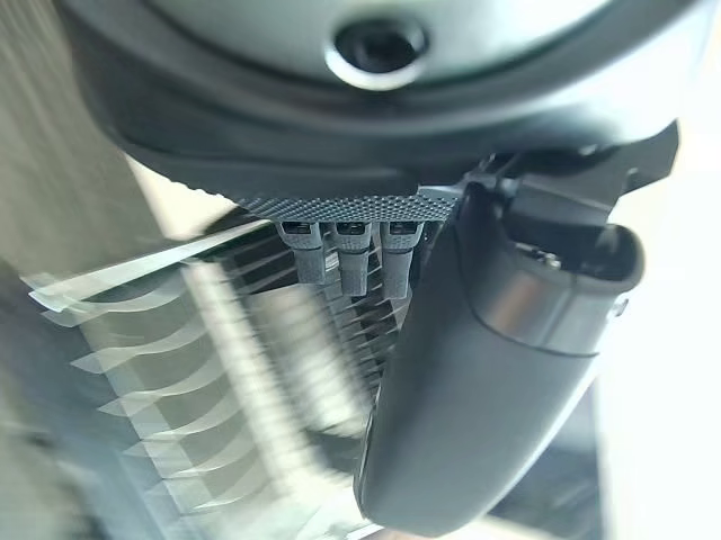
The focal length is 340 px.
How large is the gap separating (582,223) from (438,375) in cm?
3.5

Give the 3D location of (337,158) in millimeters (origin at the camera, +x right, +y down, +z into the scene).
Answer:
(-6, -20, 55)

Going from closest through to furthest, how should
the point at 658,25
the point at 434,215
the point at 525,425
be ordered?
the point at 658,25
the point at 525,425
the point at 434,215

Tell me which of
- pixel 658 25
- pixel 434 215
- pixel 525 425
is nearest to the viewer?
pixel 658 25

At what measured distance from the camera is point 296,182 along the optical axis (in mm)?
63

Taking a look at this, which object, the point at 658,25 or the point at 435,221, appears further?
the point at 435,221

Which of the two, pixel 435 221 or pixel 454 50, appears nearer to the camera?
pixel 454 50

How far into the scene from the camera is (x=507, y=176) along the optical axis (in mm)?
53

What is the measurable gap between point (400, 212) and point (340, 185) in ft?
0.108

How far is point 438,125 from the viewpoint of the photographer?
0.048 metres

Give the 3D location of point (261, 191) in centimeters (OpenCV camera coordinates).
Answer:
(-2.3, -1.8, 6.8)

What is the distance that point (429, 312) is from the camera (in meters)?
0.063

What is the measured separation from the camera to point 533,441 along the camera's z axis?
62 mm

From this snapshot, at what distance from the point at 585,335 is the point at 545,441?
2.4cm

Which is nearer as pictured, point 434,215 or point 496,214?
point 496,214

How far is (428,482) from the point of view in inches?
2.89

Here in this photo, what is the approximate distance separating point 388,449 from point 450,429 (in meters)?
0.018

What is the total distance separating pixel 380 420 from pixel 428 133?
0.060 metres

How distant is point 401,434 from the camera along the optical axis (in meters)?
0.072

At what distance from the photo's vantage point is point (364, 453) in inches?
3.41

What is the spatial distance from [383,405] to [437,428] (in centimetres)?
1.4

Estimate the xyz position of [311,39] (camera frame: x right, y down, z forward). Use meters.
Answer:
(-0.008, -0.031, 0.044)

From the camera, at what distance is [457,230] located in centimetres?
5.8
